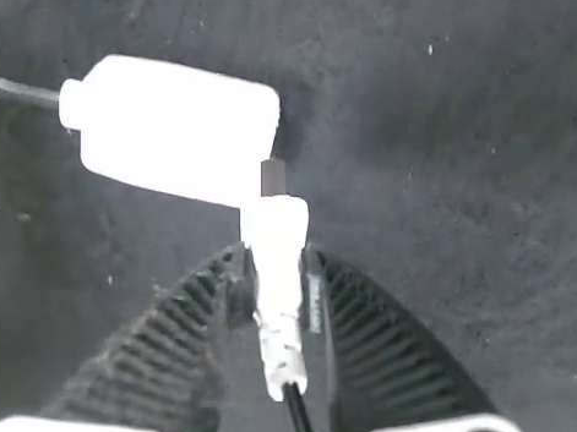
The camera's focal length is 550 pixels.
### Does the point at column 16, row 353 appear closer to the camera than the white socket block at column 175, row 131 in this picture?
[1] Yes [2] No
2

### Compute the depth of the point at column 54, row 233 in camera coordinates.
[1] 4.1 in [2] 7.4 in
2

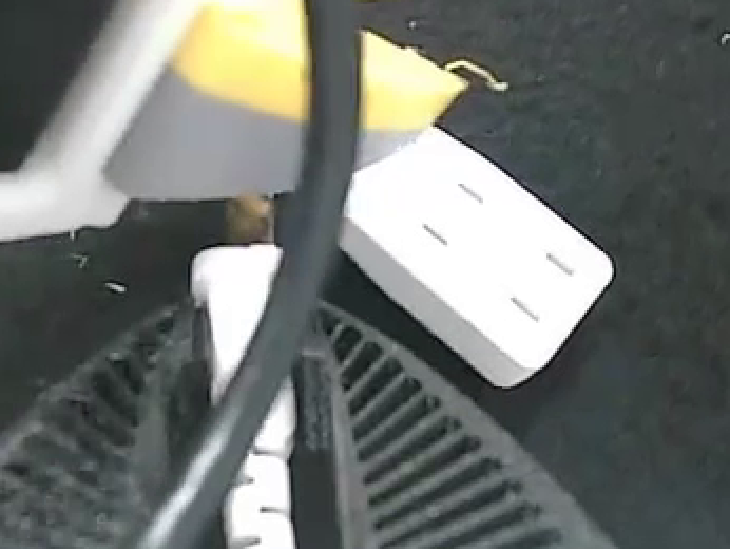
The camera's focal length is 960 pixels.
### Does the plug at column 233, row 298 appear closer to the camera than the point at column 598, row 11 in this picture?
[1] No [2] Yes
2

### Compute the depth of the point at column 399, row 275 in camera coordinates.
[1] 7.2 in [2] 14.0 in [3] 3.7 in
1

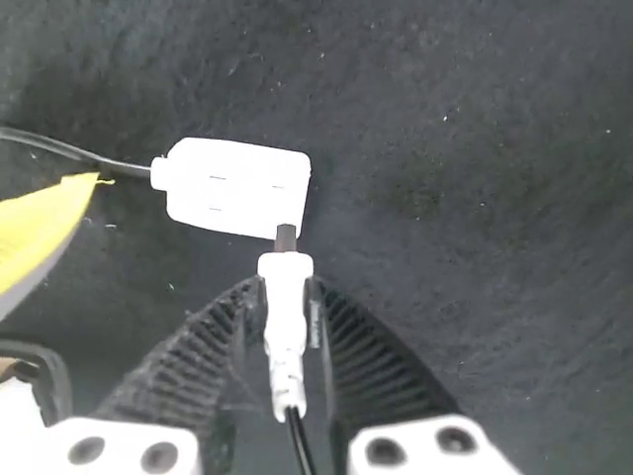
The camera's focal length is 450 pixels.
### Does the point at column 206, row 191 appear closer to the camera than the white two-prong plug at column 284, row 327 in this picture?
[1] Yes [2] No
2

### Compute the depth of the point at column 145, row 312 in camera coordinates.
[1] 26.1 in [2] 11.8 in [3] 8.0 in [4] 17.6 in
3

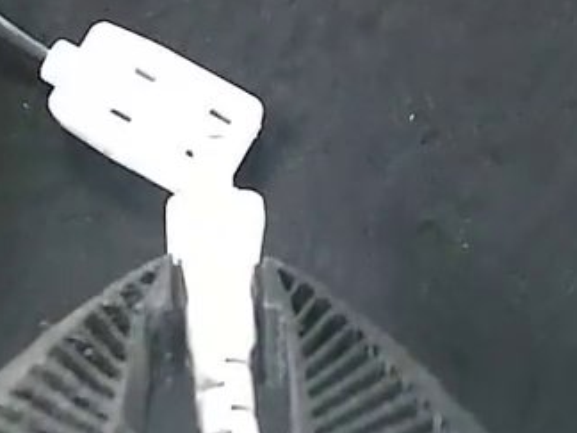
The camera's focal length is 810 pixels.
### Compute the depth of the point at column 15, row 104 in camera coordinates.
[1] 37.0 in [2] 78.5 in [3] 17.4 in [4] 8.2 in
4

